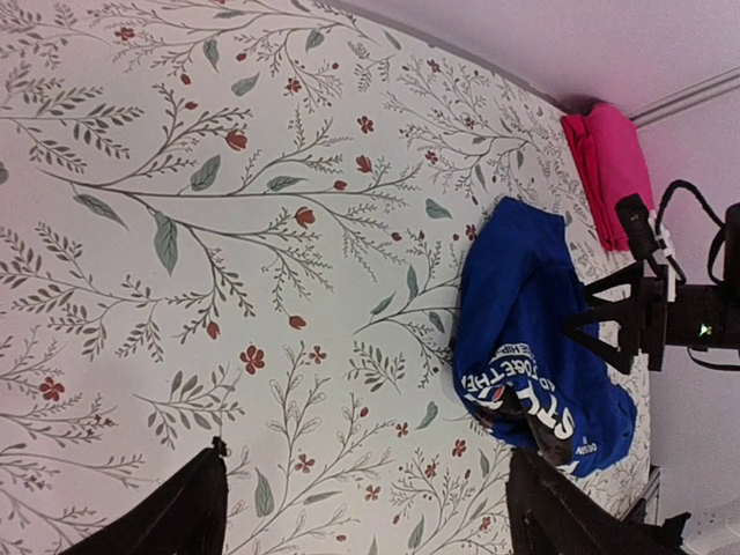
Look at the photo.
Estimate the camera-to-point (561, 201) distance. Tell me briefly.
The depth is 48.8 cm.
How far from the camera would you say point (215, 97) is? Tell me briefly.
Looks like 25.2 cm.
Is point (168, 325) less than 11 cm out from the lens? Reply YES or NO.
NO
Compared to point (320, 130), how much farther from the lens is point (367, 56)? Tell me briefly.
by 4.5 cm
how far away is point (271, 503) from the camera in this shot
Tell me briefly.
Around 22.2 cm.
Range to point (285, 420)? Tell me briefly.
That's 24.0 cm.
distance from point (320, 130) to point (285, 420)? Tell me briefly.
The distance is about 21.6 cm.
